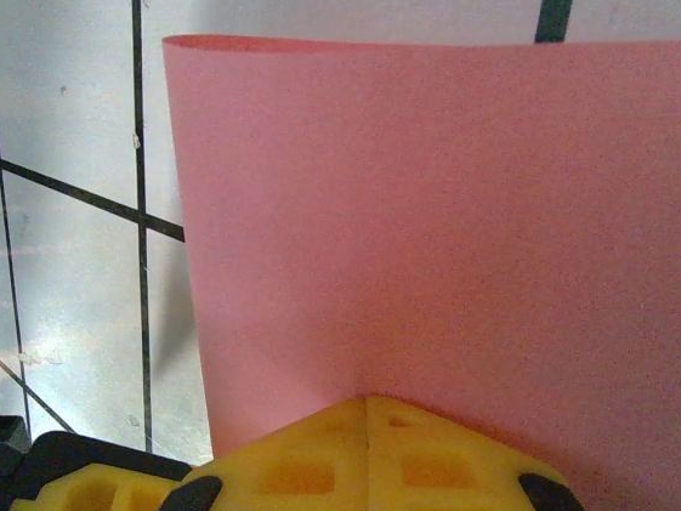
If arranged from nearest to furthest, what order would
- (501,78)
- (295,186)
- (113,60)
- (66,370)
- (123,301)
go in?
(501,78)
(295,186)
(113,60)
(123,301)
(66,370)

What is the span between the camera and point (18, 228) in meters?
0.189

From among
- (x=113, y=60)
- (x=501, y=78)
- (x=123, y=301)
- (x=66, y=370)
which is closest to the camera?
(x=501, y=78)

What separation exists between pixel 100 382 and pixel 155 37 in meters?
0.118

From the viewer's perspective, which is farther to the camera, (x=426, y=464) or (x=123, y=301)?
(x=123, y=301)

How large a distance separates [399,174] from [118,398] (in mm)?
138

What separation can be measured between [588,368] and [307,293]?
0.048 meters

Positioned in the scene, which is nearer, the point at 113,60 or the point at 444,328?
the point at 444,328

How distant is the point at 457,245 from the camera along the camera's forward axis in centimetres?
6.9

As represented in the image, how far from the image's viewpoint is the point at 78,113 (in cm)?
14.4

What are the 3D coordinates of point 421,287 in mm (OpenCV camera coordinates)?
(13, 5, 75)

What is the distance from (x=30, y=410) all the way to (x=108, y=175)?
143 millimetres

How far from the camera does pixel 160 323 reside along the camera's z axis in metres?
0.137

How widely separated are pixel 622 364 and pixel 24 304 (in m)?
0.217

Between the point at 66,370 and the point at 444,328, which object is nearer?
the point at 444,328

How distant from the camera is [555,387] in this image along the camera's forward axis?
67 mm

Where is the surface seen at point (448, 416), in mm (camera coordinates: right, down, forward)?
(18, 27, 80)

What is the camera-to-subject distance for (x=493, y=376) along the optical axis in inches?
2.85

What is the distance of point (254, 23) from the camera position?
94 mm

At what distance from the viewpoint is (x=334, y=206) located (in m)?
0.080

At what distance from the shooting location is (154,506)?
118mm

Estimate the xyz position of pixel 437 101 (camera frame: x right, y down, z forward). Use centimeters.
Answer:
(1.3, -2.1, 6.5)
